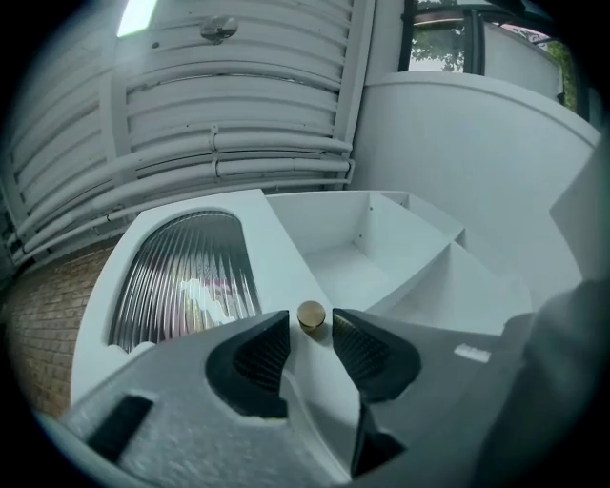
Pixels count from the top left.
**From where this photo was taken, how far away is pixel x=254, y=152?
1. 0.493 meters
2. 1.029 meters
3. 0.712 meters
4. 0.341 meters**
2. 1.029 meters

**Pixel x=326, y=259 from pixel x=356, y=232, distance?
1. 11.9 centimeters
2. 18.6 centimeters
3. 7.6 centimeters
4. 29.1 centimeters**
2. 18.6 centimeters

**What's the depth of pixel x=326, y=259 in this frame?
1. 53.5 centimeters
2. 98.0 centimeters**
1. 53.5 centimeters

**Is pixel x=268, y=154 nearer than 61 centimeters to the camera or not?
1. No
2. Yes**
1. No

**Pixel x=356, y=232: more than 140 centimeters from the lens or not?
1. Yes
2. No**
2. No

